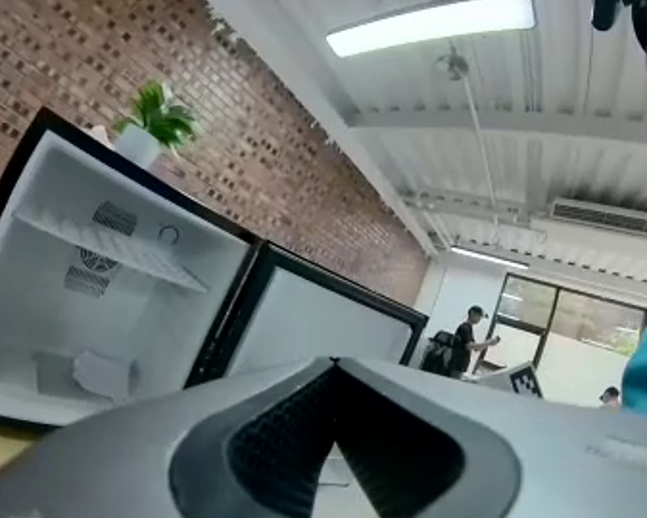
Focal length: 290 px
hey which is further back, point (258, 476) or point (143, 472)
point (258, 476)
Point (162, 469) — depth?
5.1 cm
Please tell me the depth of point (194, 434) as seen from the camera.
6.3 cm
